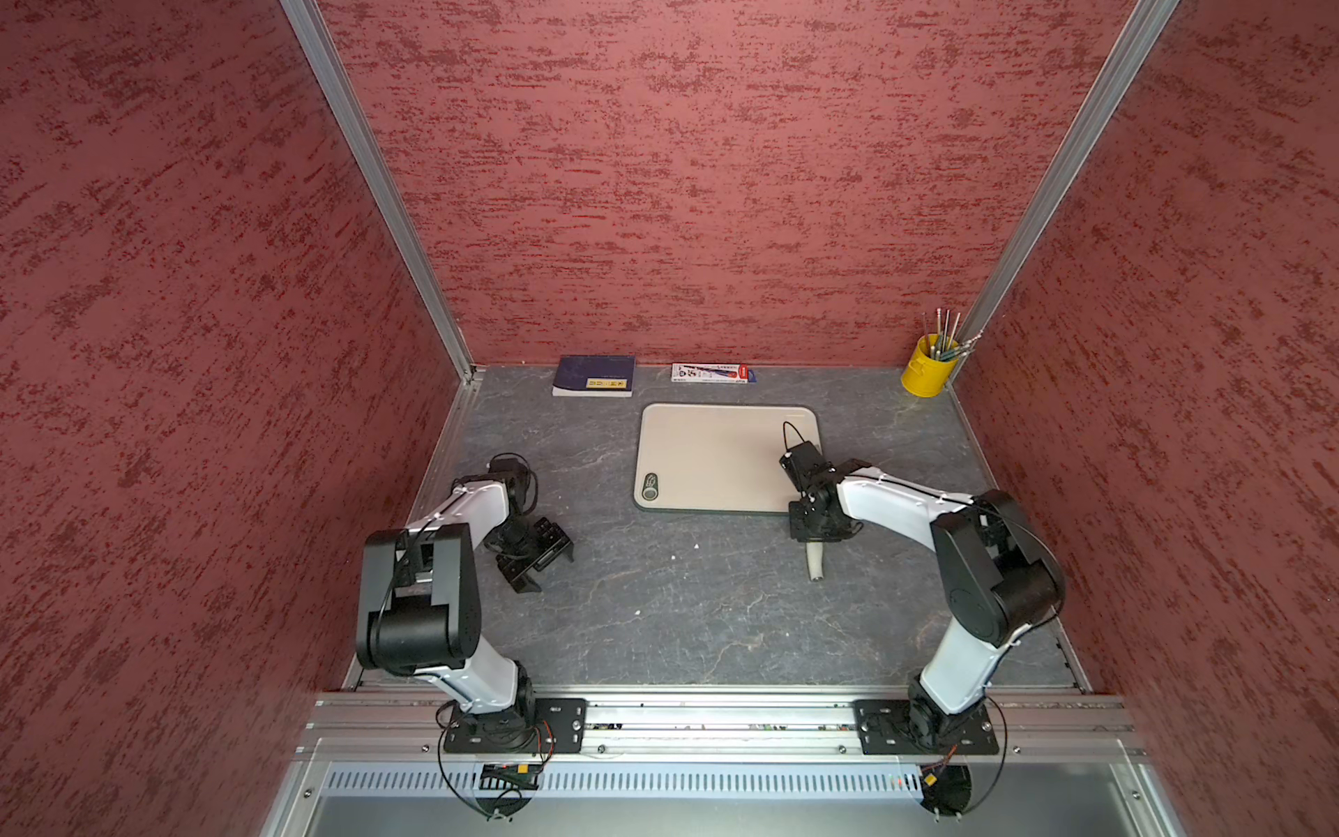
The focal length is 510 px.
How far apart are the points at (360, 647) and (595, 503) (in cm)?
55.9
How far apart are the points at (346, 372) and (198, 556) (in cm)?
34.6
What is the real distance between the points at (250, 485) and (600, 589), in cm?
52.3
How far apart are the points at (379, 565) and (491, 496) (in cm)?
17.4
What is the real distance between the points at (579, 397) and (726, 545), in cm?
49.1
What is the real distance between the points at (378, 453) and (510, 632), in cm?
40.5
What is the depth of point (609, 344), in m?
1.224
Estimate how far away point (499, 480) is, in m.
0.679
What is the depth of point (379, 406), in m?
0.924
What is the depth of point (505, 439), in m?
1.098
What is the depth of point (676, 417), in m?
1.143
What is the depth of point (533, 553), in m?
0.801
